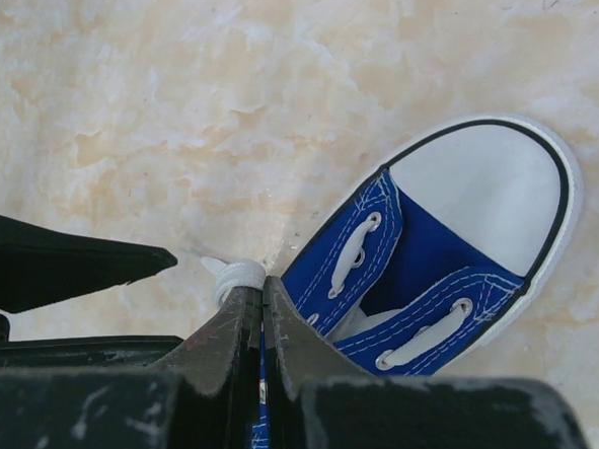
From this vantage point, how far off is the point at (121, 188)?
=> 0.317 m
How far from the camera would you say the sneaker seen at (451, 241) is?
=> 0.174 m
depth of the point at (109, 74)
=> 0.338 m
please estimate depth for the point at (496, 183)
=> 0.172 m
Ranking the point at (230, 222) and the point at (314, 308) by distance from the camera, which comes out farther?
=> the point at (230, 222)
What's the camera depth reading for the point at (204, 241)?
=> 0.279 m
Estimate the camera's range to the point at (541, 368).
=> 0.194 m
